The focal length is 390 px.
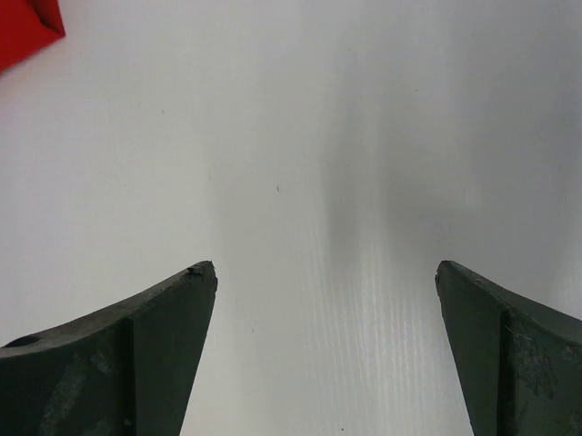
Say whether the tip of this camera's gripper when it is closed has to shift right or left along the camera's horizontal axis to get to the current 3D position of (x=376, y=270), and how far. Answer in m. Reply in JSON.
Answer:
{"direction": "right", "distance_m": 0.044}

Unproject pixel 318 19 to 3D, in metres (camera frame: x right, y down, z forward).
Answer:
(0.019, -0.137, 0.270)

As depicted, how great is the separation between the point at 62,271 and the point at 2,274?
110 mm

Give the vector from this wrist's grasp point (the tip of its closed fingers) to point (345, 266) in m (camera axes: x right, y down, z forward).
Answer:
(0.024, 0.013, 0.119)

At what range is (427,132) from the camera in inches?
9.34

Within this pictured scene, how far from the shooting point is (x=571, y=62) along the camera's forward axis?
198mm

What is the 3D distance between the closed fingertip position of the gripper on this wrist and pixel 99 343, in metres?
0.09

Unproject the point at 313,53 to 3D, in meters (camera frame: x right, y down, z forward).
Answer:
(0.016, -0.115, 0.273)

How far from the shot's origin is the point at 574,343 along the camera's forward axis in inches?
2.58

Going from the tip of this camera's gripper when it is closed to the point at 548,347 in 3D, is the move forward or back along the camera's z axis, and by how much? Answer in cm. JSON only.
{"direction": "back", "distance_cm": 7.9}

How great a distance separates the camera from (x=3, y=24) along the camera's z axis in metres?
0.41

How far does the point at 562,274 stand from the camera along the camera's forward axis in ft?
0.67

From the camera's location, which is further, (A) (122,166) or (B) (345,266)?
(A) (122,166)

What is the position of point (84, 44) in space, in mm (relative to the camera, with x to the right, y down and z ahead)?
(-194, -163, 388)

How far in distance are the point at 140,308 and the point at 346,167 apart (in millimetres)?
190

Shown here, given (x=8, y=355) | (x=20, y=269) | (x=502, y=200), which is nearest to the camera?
(x=8, y=355)

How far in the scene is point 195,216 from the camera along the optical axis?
1.082 feet

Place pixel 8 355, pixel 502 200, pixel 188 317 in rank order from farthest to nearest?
pixel 502 200, pixel 188 317, pixel 8 355

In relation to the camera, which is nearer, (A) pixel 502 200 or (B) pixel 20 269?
(A) pixel 502 200

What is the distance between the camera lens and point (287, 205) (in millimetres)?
288

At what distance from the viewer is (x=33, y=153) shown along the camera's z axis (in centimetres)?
43.5

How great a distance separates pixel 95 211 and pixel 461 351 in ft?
1.20

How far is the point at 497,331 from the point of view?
0.09 m

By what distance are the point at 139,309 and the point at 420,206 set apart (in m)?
0.19

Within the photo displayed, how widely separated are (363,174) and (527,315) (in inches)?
7.14
